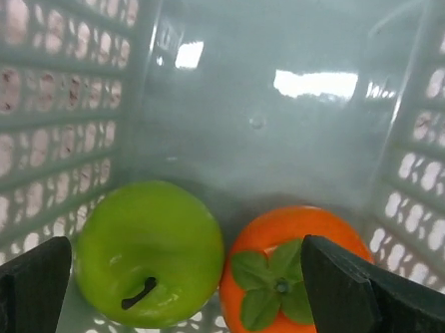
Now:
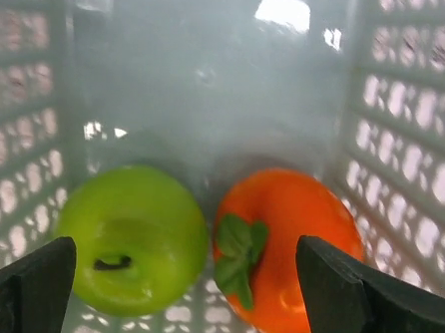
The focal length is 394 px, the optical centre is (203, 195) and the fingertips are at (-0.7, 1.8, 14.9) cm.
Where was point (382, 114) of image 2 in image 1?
[415, 182]
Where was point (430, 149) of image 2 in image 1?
out of view
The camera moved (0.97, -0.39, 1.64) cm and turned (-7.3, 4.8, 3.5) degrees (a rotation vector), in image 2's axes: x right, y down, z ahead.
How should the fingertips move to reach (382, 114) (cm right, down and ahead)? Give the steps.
Match in image 1: (415, 182)
Lens distortion: small
With the camera's turn undone = (415, 182) rotated by (7.3, -4.8, -3.5) degrees = (374, 121)
Disparity in x = 374 - 382 = -8 px, too small to triangulate
Estimated depth ~ 17.9 cm
Right of the camera = (x - centre x) * depth / focal length = (382 - 203) * 17.9 / 394 = 8.1 cm
Down from the camera = (y - centre y) * depth / focal length = (114 - 195) * 17.9 / 394 = -3.7 cm
From the fingertips = (right, down, depth) - fingertips = (8.1, -3.7, 17.9) - (-0.7, 1.8, 14.9) = (8.8, -5.5, 3.0) cm
Is that point where the fingertips would close? no
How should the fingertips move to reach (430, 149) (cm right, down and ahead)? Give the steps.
Match in image 1: out of view, so can't triangulate
Estimated depth ~ 14.6 cm
Right of the camera = (x - centre x) * depth / focal length = (430 - 203) * 14.6 / 394 = 8.4 cm
Down from the camera = (y - centre y) * depth / focal length = (149 - 195) * 14.6 / 394 = -1.7 cm
From the fingertips = (right, down, depth) - fingertips = (8.4, -1.7, 14.6) - (-0.7, 1.8, 14.9) = (9.1, -3.5, -0.3) cm
Is that point where the fingertips would close? no
